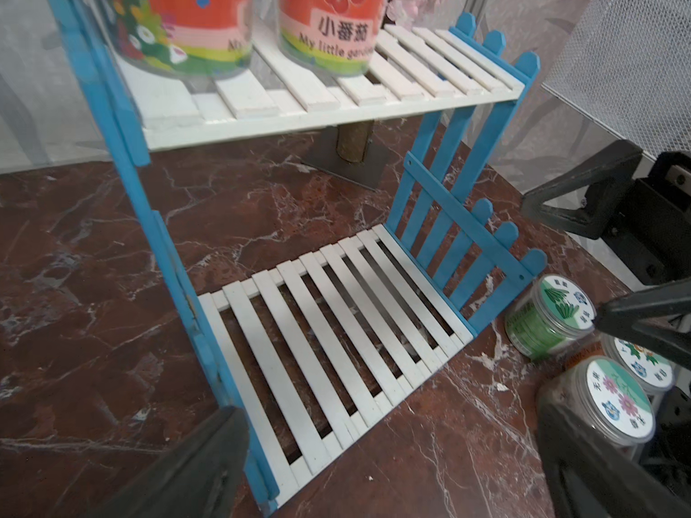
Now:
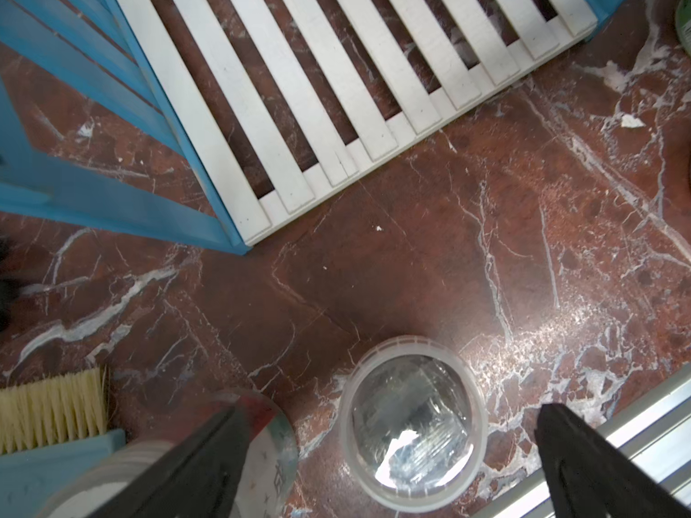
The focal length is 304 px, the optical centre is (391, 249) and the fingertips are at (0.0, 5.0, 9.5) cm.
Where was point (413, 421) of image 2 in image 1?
out of view
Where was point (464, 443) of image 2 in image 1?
out of view
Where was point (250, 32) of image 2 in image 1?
[284, 336]
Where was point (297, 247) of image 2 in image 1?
[311, 504]
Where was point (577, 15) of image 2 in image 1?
[463, 333]
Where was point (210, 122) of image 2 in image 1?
[256, 401]
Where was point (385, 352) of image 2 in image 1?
out of view
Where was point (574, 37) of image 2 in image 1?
[464, 343]
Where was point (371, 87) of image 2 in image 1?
[359, 371]
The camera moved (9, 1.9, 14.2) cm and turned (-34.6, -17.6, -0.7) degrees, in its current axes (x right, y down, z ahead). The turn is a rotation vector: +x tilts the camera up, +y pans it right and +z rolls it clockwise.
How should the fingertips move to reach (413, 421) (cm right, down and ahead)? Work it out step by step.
Match in image 1: out of view, so can't triangulate
Estimated depth ~ 14.0 cm
Right of the camera ~ 1.0 cm
Down from the camera ~ 7.4 cm
Offset = (right, down, depth) - fingertips = (1.0, 7.4, 14.0) - (0.0, 5.0, 9.5) = (1.0, 2.4, 4.5) cm
Would closing now pinch that exact spot? no
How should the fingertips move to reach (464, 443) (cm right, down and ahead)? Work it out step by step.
Match in image 1: out of view, so can't triangulate
Estimated depth ~ 13.9 cm
Right of the camera ~ 3.4 cm
Down from the camera ~ 8.4 cm
Offset = (right, down, depth) - fingertips = (3.4, 8.4, 13.9) - (0.0, 5.0, 9.5) = (3.4, 3.4, 4.4) cm
Would closing now pinch that exact spot? no
